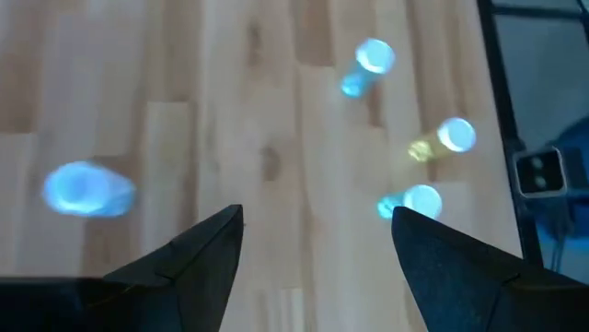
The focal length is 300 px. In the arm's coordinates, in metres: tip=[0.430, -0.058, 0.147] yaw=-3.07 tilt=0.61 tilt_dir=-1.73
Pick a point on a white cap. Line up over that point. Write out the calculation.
White cap: pixel (456, 134)
Where the gripper would land: (280, 233)
Gap right in the image ≈ 0.138 m
Gap up in the image ≈ 0.077 m
Image right, in the arm's axes = (cos(yaw), sin(yaw)) = (cos(-3.07), sin(-3.07)) = (-0.997, -0.072)
Image up, in the arm's axes = (-sin(yaw), cos(yaw)) = (0.072, -0.997)
Move = gap right · image right + gap up · image up = 0.138 · (-0.997, -0.072) + 0.077 · (0.072, -0.997) = (-0.132, -0.087) m
New position = tip + move = (0.430, -0.058) + (-0.132, -0.087) = (0.298, -0.145) m
Distance to move = √((-0.132)² + (-0.087)²) = 0.158 m
Lined up to begin with (within 0.02 m)? 0.158 ≥ 0.02, so no
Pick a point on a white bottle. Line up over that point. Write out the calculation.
White bottle: pixel (86, 190)
Where the gripper would land: (280, 233)
Gap right in the image ≈ -0.131 m
Gap up in the image ≈ 0.024 m
Image right, in the arm's axes = (cos(yaw), sin(yaw)) = (cos(-3.07), sin(-3.07)) = (-0.997, -0.072)
Image up, in the arm's axes = (-sin(yaw), cos(yaw)) = (0.072, -0.997)
Move = gap right · image right + gap up · image up = -0.131 · (-0.997, -0.072) + 0.024 · (0.072, -0.997) = (0.132, -0.014) m
New position = tip + move = (0.430, -0.058) + (0.132, -0.014) = (0.562, -0.072) m
Distance to move = √(0.132² + (-0.014)²) = 0.133 m
Lined up to begin with (within 0.02 m)? 0.133 ≥ 0.02, so no
